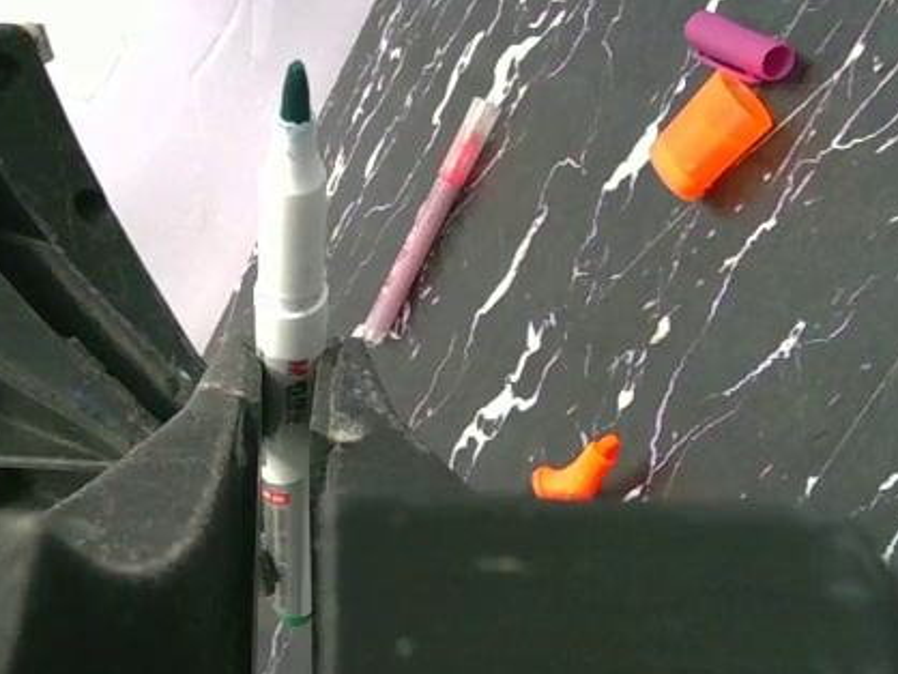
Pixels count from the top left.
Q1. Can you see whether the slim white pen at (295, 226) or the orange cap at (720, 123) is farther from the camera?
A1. orange cap

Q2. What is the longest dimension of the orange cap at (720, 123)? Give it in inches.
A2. 1.3

